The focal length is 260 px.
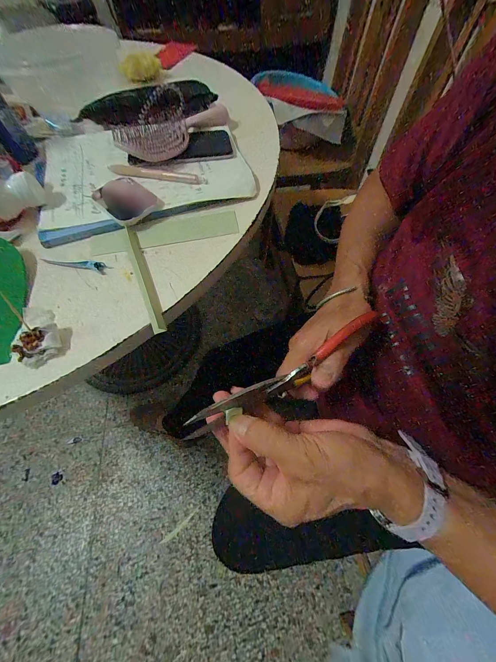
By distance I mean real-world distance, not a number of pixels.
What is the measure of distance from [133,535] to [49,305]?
0.785 metres

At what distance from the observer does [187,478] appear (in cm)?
82.5

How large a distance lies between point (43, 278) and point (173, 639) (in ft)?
2.953

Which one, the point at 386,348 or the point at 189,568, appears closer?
the point at 386,348

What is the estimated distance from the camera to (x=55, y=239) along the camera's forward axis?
0.323 m

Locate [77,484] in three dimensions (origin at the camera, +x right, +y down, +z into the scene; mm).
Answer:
(-537, 482, 808)

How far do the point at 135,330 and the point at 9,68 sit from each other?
20.38 inches

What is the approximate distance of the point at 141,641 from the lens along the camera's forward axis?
639 millimetres

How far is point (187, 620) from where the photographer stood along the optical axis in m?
0.659

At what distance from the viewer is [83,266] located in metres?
0.306

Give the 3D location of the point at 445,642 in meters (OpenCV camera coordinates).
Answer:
(0.248, 0.391, 0.323)

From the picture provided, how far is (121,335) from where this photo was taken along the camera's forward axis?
0.887ft

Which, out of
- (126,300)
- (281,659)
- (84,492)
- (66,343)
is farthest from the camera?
(84,492)

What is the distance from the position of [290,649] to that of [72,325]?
916 mm

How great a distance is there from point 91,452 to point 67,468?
0.076 meters

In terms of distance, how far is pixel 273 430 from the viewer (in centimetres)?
18.9

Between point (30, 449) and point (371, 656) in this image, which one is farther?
point (30, 449)

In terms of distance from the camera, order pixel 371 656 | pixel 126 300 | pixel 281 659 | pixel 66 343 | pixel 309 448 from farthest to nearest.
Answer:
pixel 281 659 → pixel 371 656 → pixel 126 300 → pixel 66 343 → pixel 309 448

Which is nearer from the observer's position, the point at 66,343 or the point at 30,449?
the point at 66,343

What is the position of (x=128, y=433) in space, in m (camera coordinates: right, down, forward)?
(-0.416, 0.356, 0.891)

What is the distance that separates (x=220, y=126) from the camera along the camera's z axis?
437mm

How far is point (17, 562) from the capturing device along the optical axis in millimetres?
713

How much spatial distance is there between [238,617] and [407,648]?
0.531 m
